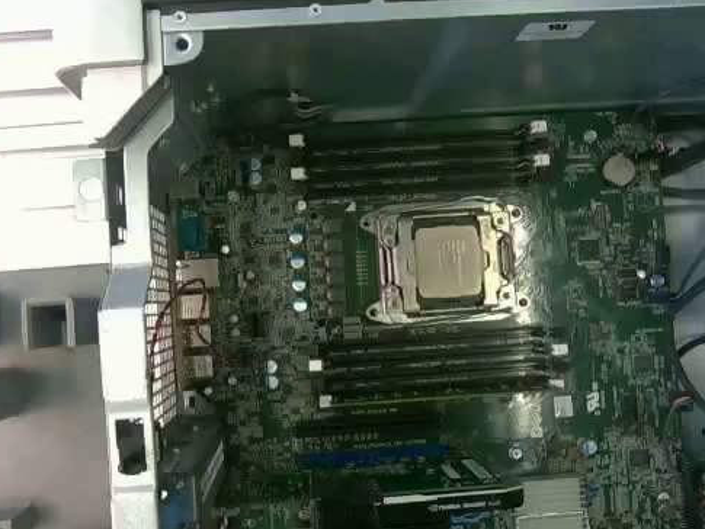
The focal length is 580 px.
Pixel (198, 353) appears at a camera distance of 13.1 in.
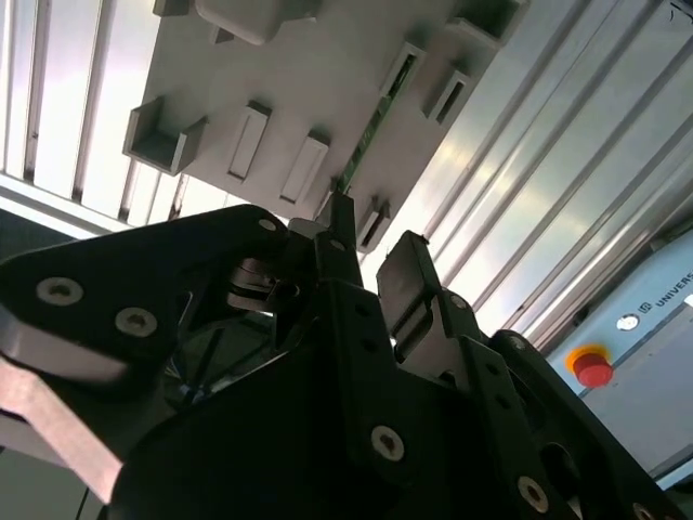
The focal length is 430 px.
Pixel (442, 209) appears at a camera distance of 13.7 in.
